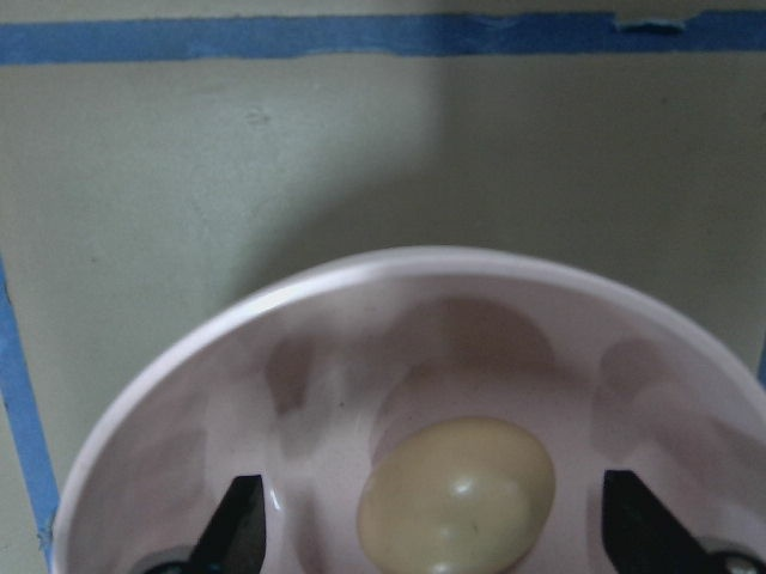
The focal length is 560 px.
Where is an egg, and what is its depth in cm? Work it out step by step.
Position in the image: (456, 498)
Opposite edges: (362, 495), (554, 495)
Span in pixels = 554 - 362 = 192 px
Actual span ≈ 5.4 cm
Distance = focal length · actual span / span in pixels = 560 · 5.4 / 192 = 15.8 cm
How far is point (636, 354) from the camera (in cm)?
15.9
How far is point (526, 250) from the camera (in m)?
0.163
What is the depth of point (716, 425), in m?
0.134
